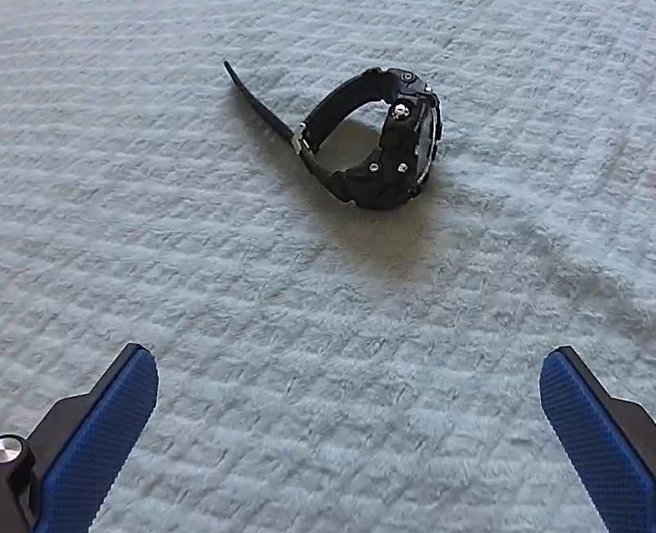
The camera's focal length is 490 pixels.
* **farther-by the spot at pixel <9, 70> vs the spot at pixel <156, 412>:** 115 millimetres
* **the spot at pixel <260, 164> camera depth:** 246 millimetres
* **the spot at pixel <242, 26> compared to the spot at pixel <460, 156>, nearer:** the spot at pixel <460, 156>
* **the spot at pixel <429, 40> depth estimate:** 288 millimetres
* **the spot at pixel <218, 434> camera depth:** 186 millimetres
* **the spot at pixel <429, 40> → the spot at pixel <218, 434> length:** 262 millimetres
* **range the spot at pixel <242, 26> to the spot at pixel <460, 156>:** 176 millimetres
